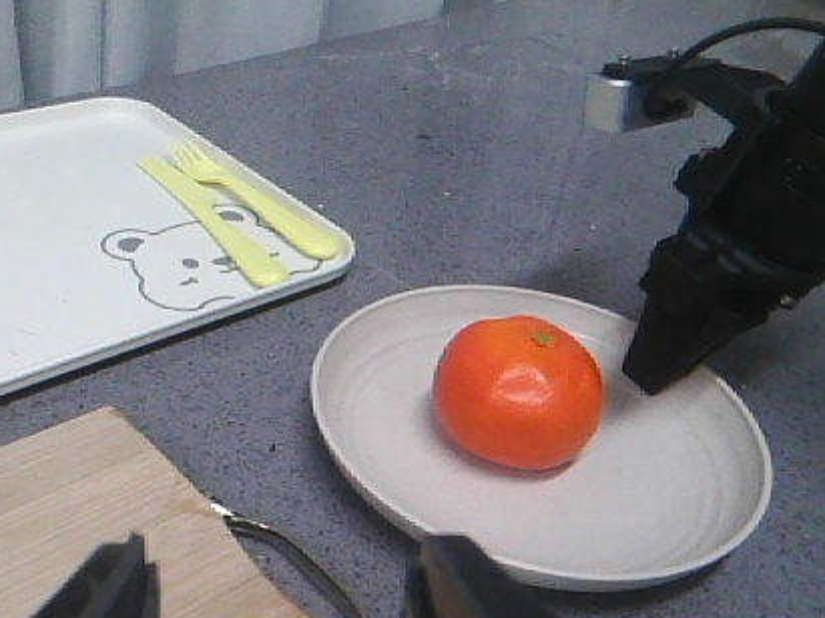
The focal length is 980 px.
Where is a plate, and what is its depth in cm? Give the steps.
Pixel: (667, 490)
Endpoints: (322, 348), (758, 523)
Apparent size = sqrt((758 - 322)^2 + (523 - 348)^2) = 470 px
Physical size: about 19.5 cm
Distance from the camera = focal length * physical size / apparent size = 980 * 19.5 / 470 = 40.7 cm
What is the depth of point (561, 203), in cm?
66.4
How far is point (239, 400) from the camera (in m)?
0.465
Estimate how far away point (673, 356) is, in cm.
45.8
